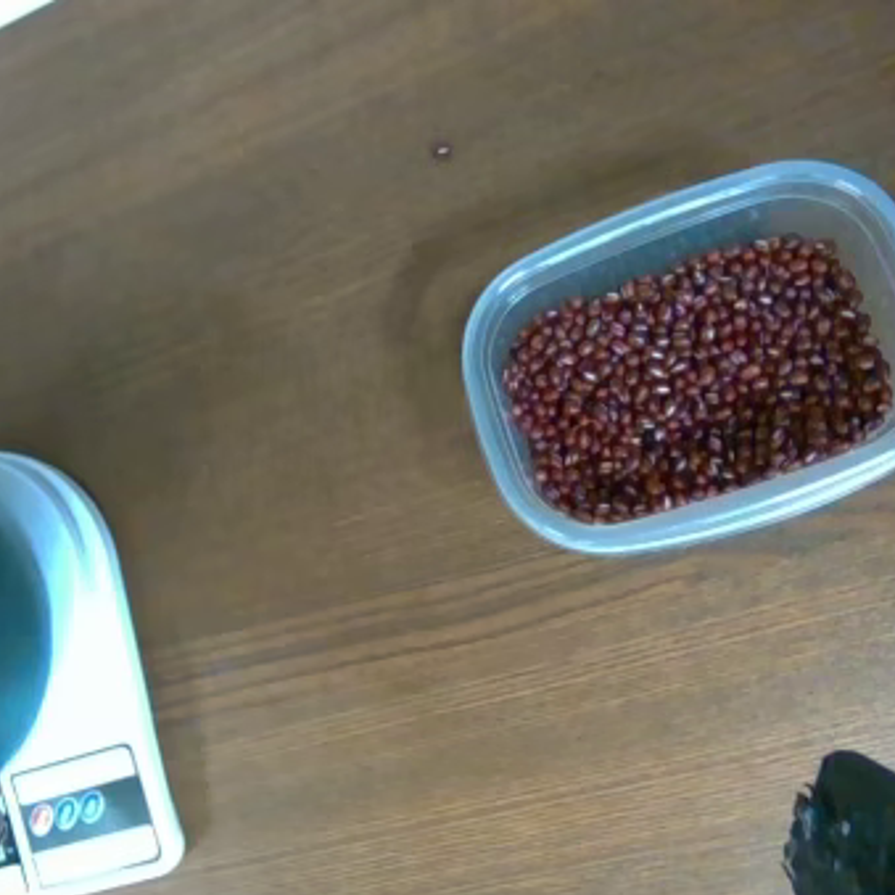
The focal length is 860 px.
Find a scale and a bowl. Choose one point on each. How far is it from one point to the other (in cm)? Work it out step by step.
Scale: at (91, 840), depth ~ 39.5 cm
Bowl: at (814, 199), depth ~ 30.3 cm
Offset across the image ~ 39.5 cm
Depth offset = 39.5 - 30.3 = 9.2 cm
Total distance = sqrt(offset across the image**2 + depth offset**2) = sqrt(39.5**2 + 9.2**2) = 40.6 cm
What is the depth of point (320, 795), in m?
0.387
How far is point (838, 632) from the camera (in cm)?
34.1
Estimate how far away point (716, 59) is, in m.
0.390
